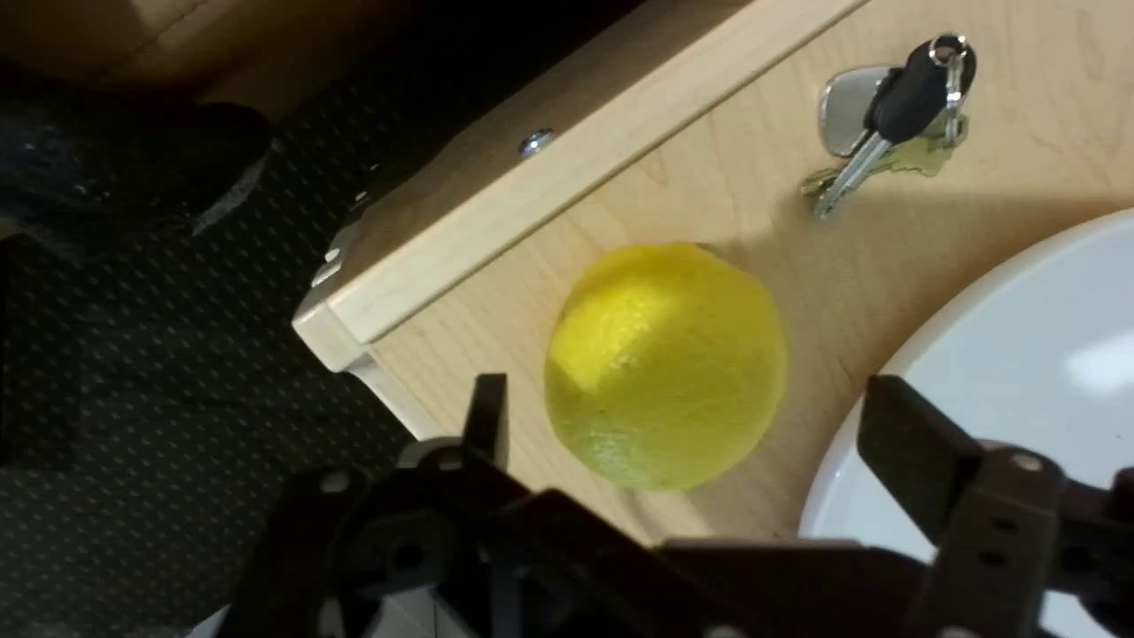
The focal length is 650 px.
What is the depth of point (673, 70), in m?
0.192
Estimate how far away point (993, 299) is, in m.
0.228
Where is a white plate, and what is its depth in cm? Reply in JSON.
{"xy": [1017, 360], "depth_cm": 24.5}
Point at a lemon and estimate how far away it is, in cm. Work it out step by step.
Location: (667, 351)
Endpoints: (609, 479), (719, 260)
Span in the image = √((719 - 609)² + (479 - 260)²) = 245 px
Actual span ≈ 6.8 cm
Distance from the camera = focal length · actual span / span in the image = 650 · 6.8 / 245 = 18.0 cm
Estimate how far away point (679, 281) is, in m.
0.170
